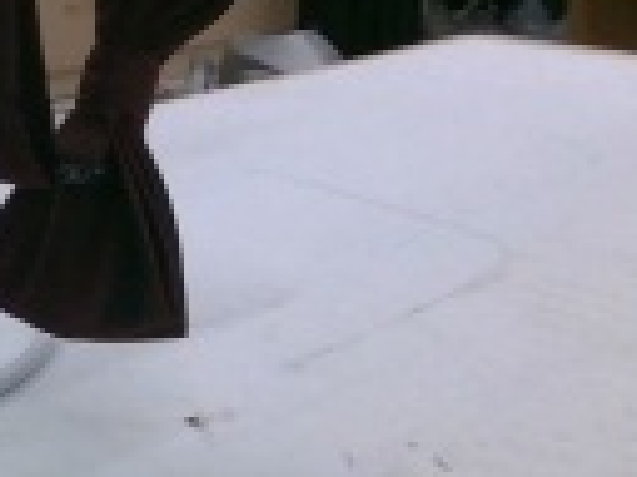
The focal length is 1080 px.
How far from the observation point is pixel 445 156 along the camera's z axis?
49.9cm

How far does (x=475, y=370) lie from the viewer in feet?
1.013

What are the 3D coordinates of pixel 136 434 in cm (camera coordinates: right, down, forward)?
(-4.5, 4.9, 26.4)

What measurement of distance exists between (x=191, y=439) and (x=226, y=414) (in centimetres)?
1.4

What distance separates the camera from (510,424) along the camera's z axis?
28.2 cm

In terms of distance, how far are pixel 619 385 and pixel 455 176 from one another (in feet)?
0.580

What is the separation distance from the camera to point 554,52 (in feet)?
2.326

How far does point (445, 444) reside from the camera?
271mm

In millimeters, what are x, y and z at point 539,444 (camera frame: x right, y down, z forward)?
(51, 49, 274)

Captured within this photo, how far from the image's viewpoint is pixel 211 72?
110.48 inches

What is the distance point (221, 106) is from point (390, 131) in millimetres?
94

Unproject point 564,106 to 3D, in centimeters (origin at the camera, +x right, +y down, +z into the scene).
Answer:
(12.0, -6.7, 58.7)

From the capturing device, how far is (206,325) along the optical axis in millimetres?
325

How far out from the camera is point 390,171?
47.6 centimetres

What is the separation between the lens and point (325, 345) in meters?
0.318

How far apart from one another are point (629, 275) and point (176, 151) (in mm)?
205
